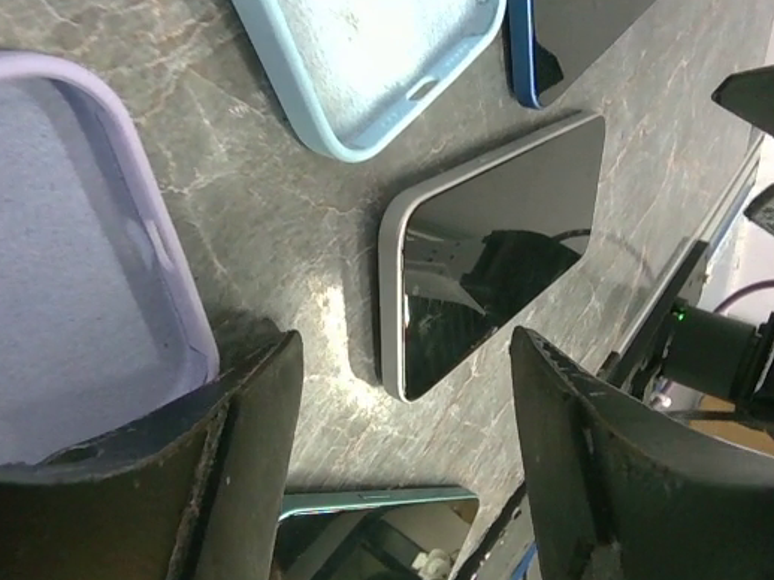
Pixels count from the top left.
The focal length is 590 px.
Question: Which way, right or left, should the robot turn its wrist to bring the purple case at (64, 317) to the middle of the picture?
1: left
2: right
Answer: 1

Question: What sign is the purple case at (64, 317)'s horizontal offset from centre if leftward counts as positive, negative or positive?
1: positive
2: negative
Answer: 1

